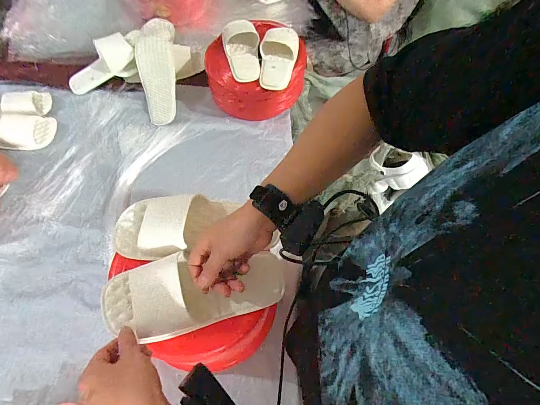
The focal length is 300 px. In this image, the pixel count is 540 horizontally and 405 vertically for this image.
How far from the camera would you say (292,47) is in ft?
2.829

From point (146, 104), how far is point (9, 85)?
0.452 m

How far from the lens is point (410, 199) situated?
0.266 metres

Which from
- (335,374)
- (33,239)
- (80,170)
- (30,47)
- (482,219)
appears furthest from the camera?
(30,47)

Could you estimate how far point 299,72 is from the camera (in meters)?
0.839

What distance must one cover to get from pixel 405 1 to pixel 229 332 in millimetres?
1265

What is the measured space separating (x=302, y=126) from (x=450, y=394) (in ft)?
3.066

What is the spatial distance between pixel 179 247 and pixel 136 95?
0.734 metres

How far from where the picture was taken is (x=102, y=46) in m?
0.956

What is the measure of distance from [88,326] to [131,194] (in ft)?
1.097

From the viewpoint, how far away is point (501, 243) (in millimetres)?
197

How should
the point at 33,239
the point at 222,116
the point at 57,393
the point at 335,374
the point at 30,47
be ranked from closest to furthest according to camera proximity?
the point at 335,374
the point at 57,393
the point at 33,239
the point at 222,116
the point at 30,47

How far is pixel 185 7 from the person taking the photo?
1184 mm

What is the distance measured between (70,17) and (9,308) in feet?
3.464

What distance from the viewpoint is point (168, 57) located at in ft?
3.177

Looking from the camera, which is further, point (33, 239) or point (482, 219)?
point (33, 239)

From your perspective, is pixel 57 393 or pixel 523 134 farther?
pixel 57 393

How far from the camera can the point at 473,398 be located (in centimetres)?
15.1

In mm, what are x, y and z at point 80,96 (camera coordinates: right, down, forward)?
(-601, -339, 967)

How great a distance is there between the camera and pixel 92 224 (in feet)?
2.479

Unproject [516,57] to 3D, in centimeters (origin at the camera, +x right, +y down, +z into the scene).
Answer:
(27.0, -16.0, 33.4)

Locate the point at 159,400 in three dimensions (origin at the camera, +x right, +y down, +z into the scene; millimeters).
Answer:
(-105, 188, 288)
